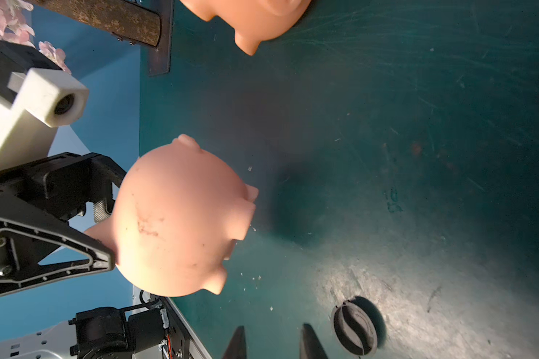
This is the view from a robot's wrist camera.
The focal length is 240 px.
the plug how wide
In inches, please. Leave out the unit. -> 1.5
